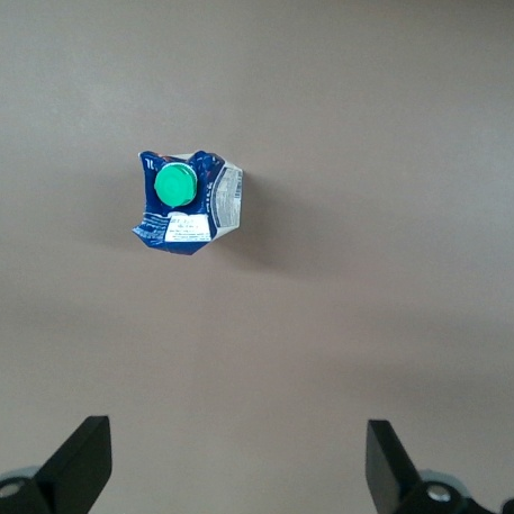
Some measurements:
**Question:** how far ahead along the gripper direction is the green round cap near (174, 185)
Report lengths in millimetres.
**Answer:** around 184 millimetres

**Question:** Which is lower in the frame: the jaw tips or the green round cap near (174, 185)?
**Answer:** the jaw tips

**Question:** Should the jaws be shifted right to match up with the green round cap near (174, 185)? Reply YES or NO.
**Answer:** NO

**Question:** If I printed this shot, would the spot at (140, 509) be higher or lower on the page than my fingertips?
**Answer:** lower

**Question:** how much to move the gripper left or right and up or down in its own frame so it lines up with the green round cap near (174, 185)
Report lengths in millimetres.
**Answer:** 62 millimetres left, then 106 millimetres up

